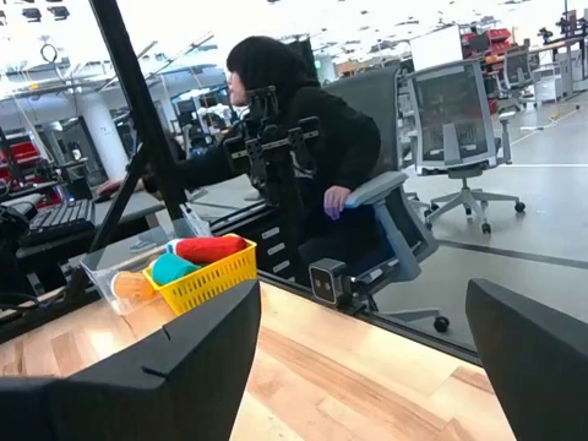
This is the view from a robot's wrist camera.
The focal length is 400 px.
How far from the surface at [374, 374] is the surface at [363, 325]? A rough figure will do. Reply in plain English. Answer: Approximately 8 cm.
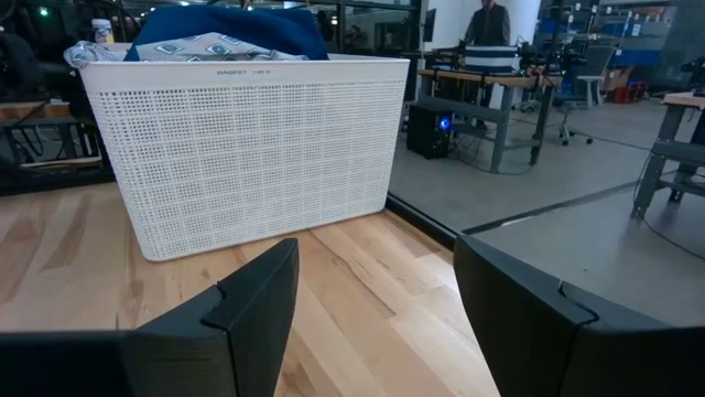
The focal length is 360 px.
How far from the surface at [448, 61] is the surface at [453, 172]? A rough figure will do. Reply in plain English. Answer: Approximately 115 cm.
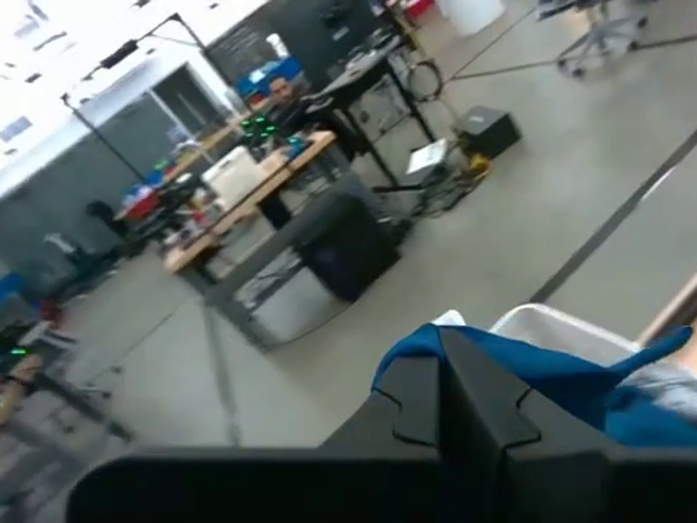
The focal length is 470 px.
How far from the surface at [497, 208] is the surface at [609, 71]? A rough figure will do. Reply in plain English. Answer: Approximately 143 cm.
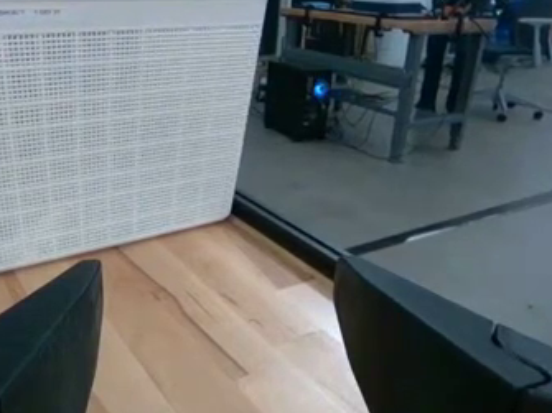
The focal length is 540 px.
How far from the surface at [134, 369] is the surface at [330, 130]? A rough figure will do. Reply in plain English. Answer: Approximately 360 cm.
